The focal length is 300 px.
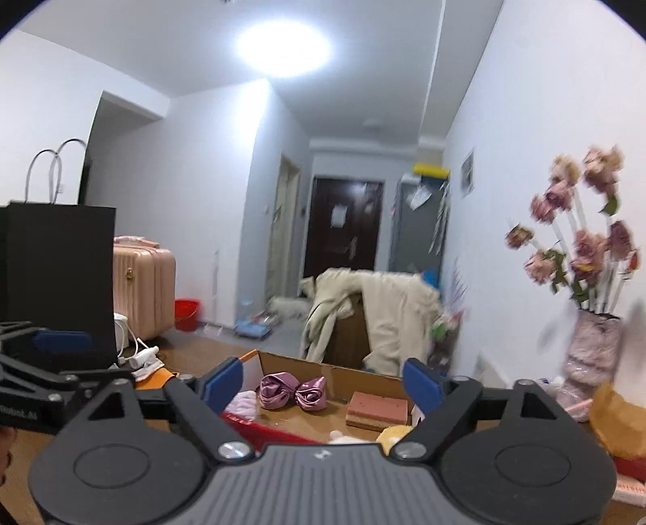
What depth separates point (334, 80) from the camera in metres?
2.467

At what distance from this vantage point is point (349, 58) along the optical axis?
6.689 feet

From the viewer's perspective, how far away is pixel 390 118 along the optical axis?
3201 millimetres

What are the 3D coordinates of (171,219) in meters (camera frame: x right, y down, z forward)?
(-1.686, -0.780, 2.910)

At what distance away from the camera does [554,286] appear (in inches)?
20.17

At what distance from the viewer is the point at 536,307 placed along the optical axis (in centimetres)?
88.8

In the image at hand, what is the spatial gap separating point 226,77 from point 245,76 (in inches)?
8.29

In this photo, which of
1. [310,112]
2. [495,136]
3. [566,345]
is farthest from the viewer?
[310,112]

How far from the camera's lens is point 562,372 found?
2.106 ft

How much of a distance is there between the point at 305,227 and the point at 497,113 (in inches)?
148.26

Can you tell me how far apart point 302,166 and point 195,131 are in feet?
6.089

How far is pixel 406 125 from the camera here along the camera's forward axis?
130.72 inches

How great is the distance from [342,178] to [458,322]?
3403 millimetres

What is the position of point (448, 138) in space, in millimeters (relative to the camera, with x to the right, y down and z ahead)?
(1389, -1729, 2884)

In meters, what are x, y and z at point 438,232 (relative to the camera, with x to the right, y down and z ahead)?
(1.146, -0.602, 2.862)

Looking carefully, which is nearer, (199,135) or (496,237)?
(496,237)

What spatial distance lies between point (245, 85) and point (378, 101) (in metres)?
1.473

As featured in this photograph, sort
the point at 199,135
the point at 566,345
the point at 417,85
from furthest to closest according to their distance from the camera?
1. the point at 199,135
2. the point at 417,85
3. the point at 566,345

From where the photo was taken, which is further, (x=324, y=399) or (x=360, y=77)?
(x=360, y=77)

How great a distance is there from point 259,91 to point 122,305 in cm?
288.6

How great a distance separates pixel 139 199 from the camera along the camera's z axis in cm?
295.5

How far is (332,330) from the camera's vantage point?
3.893 feet
